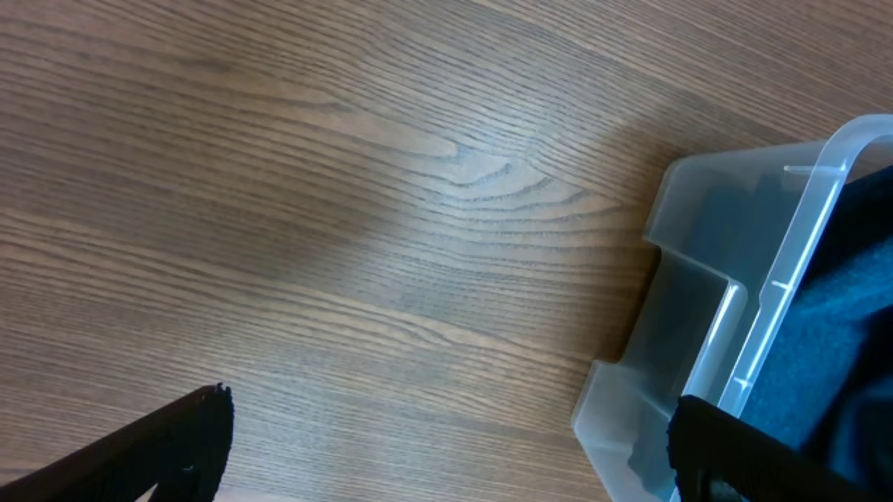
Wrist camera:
Could you work out how far sideways the hand has to go to line up with the container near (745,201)? Answer in inches. Just the number. Positive means right.
6.7
Report the depth value at the container. Answer in inches. Just the number.
10.1
